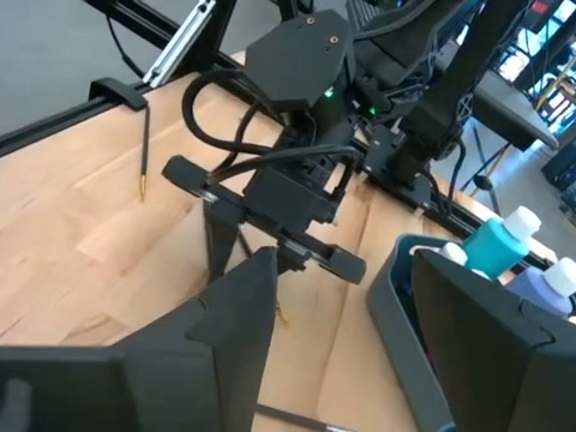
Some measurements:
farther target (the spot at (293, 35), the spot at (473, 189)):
spot at (473, 189)
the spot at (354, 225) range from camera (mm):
506
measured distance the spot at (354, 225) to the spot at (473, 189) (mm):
855
